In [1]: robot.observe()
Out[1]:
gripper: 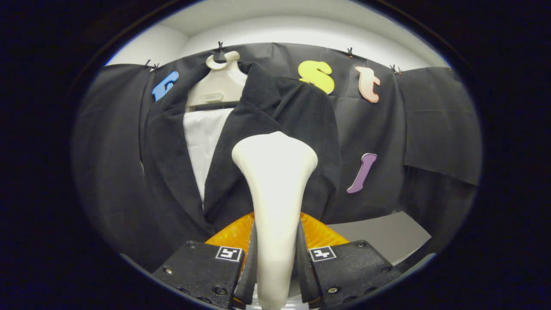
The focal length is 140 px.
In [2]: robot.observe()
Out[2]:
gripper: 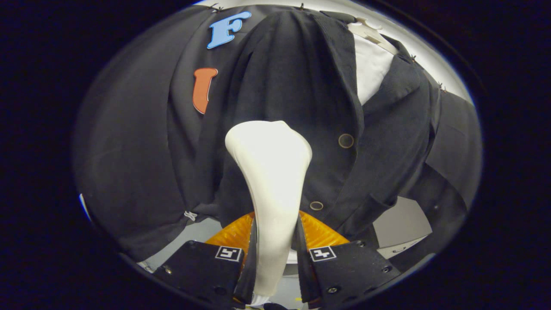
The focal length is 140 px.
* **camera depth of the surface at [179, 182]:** 847 millimeters.
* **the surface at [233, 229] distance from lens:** 96 millimeters.
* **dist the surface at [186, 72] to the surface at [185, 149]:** 564 millimeters.
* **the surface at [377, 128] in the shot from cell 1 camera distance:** 638 millimeters.
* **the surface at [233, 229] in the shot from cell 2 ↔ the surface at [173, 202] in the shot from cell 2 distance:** 1171 millimeters.
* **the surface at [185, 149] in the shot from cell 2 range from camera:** 757 millimeters.
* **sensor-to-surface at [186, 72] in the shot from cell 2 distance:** 484 millimeters.
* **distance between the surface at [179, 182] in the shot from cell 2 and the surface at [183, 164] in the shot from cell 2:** 200 millimeters.
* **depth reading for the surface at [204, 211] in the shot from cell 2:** 1080 millimeters.
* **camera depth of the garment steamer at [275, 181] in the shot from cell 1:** 124 millimeters.
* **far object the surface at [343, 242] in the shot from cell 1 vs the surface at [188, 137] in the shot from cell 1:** The surface at [188, 137] in the shot from cell 1.
